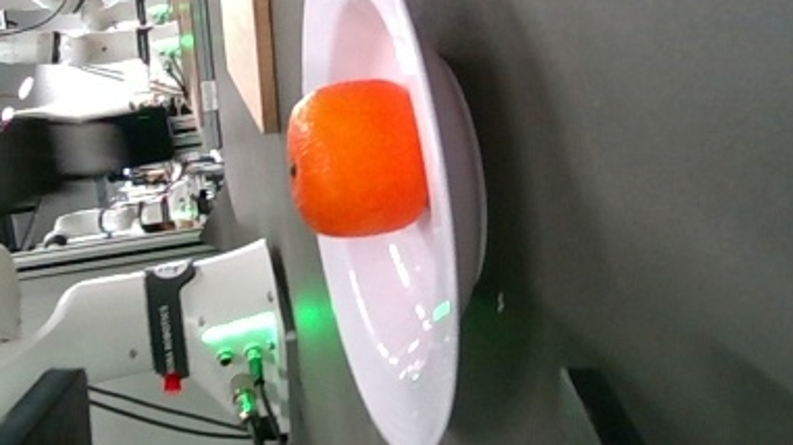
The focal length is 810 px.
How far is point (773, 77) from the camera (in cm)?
15.3
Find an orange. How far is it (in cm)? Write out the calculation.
Position in the image: (356, 159)
Edge pixels: (347, 82), (366, 235)
Span in pixels = sqrt((366 - 347)^2 + (235 - 82)^2) = 154 px
Real span ≈ 6.3 cm
Depth = focal length * real span / span in pixels = 810 * 6.3 / 154 = 33.1 cm
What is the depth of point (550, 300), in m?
0.251
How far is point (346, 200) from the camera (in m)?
0.319
